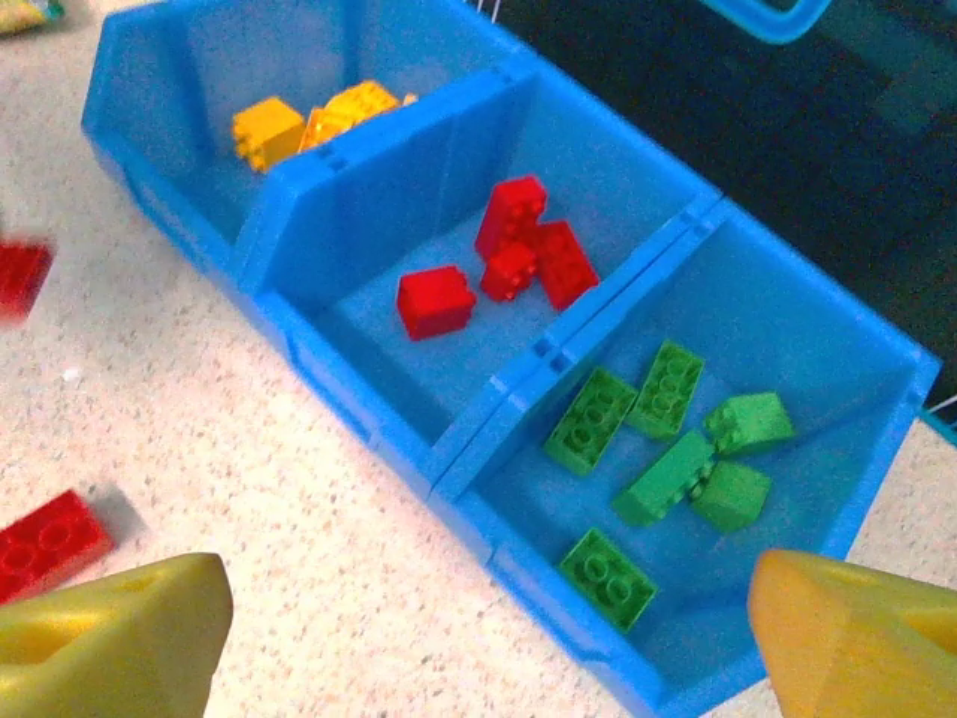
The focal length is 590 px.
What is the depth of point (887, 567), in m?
0.377
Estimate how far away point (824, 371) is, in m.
0.350
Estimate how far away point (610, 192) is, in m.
0.387
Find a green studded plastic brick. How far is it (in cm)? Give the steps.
Pixel: (595, 567)
Edges: (576, 546), (642, 612)
Span in pixels = √((642 - 576)² + (612 - 546)²) = 93 px
True span ≈ 4.8 cm
Depth = focal length × true span / span in pixels = 590 × 4.8 / 93 = 30.5 cm
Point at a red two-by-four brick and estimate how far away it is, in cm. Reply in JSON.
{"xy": [54, 542], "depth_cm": 27.2}
